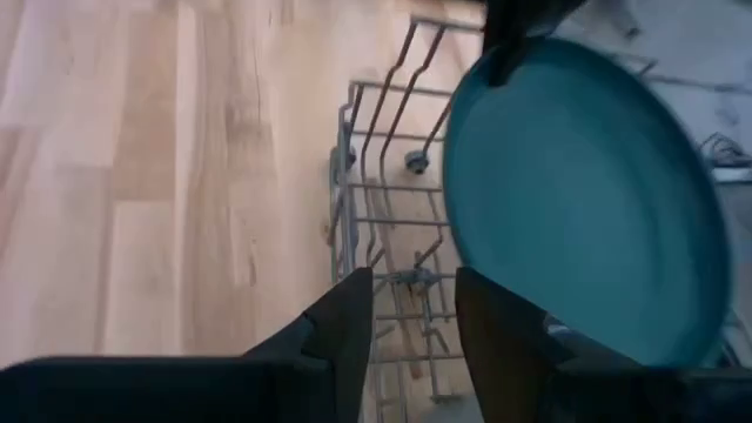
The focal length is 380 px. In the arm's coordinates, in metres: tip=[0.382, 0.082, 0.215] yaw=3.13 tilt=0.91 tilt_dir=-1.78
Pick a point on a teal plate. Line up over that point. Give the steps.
Teal plate: at (583, 210)
Spot straight below the gripper: (322, 374)
Error right in the image ≈ 0.121 m
Error up in the image ≈ 0.068 m
Image right, in the arm's axes = (cos(yaw), sin(yaw)) = (cos(3.13), sin(3.13)) = (-1.000, 0.012)
Image up, in the arm's axes = (-sin(yaw), cos(yaw)) = (-0.012, -1.000)
Move = error right × image right + error up × image up = 0.121 × (-1.000, 0.012) + 0.068 × (-0.012, -1.000) = (-0.122, -0.067) m
Goal = tip + move = (0.382, 0.082) + (-0.122, -0.067) = (0.260, 0.015) m
Length of the move = √((-0.122)² + (-0.067)²) = 0.139 m
Already lined up (within 0.02 m)? 0.139 ≥ 0.02, so no
